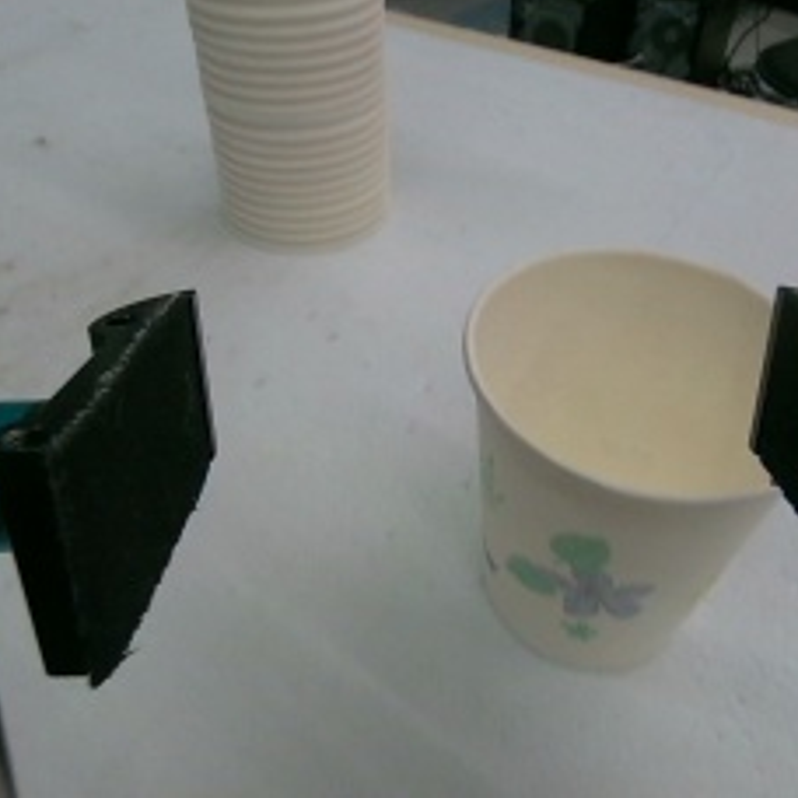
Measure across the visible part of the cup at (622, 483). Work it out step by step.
True size ≈ 9.7 cm
Edge pixels: (614, 252), (630, 668)
Apparent size = sqrt((630 - 614)^2 + (668 - 252)^2) = 416 px
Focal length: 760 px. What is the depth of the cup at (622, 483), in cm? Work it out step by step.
Distance = focal length * true size / apparent size = 760 * 9.7 / 416 = 17.7 cm
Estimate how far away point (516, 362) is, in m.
0.179
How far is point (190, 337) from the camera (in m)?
0.104
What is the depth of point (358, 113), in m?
0.287
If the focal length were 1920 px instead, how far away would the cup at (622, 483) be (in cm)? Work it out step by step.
Distance = focal length * true size / apparent size = 1920 * 9.7 / 416 = 44.8 cm
